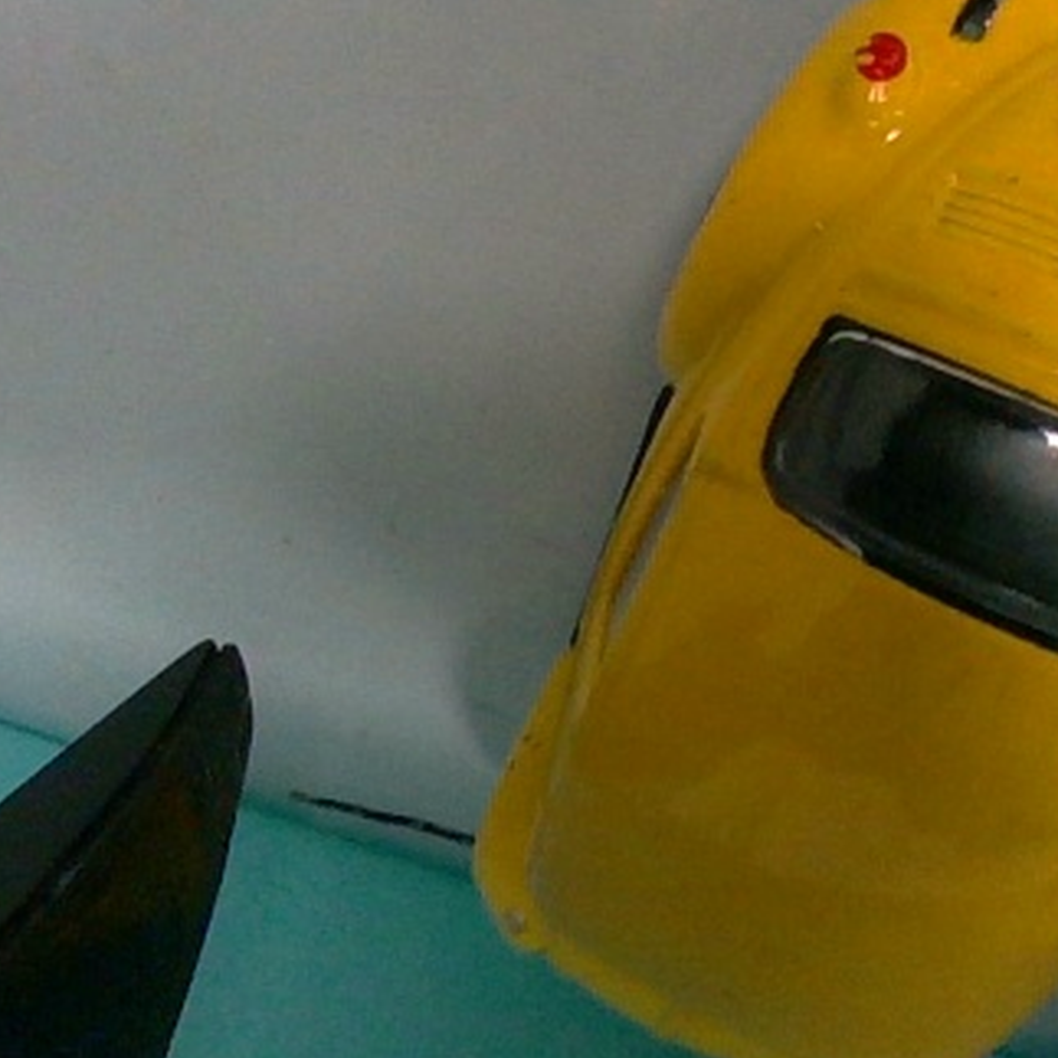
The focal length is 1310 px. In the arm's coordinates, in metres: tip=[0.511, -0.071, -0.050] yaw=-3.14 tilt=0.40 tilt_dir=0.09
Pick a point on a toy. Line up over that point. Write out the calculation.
Toy: pixel (1056, 339)
Going straight down, the gripper lands at: (742, 651)
Error right in the picture ≈ 0.017 m
Error up in the picture ≈ 0.036 m
Picture right, in the arm's axes = (cos(yaw), sin(yaw)) = (cos(-3.14), sin(-3.14)) = (-1.000, -0.002)
Picture up, in the arm's axes = (-sin(yaw), cos(yaw)) = (0.002, -1.000)
Move = error right × picture right + error up × picture up = 0.017 × (-1.000, -0.002) + 0.036 × (0.002, -1.000) = (-0.017, -0.036) m
Goal = tip + move = (0.511, -0.071) + (-0.017, -0.036) = (0.494, -0.107) m
Distance to move = √((-0.017)² + (-0.036)²) = 0.040 m
Lined up before the move (within 0.02 m)? 0.040 ≥ 0.02, so no
